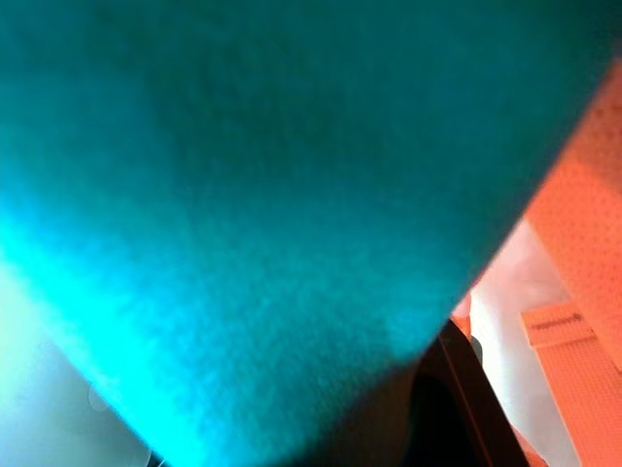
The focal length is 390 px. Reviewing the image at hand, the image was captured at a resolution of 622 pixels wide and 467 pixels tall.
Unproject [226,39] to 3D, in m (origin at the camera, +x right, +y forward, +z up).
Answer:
(-0.010, 0.048, 0.025)

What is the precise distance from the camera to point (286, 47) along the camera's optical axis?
0.164 feet

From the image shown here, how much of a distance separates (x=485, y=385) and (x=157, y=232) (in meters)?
0.06

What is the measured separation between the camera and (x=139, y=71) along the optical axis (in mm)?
46

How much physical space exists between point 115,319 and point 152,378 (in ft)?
0.03

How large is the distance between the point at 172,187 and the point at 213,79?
15 mm

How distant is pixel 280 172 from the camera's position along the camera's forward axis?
53mm

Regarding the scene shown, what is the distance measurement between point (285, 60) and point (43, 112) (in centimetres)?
2.9

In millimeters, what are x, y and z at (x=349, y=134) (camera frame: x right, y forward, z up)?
(6, 55, 14)

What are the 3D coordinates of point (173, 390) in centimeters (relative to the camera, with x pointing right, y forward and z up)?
(-1.9, 5.4, -2.2)

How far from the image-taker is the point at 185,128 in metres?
0.05

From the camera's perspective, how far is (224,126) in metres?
0.05

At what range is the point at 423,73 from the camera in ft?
0.19

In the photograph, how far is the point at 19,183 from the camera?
4.2 cm

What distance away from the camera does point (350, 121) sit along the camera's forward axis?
0.179 ft

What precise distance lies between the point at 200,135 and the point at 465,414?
0.06 meters

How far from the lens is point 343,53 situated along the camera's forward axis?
52 mm
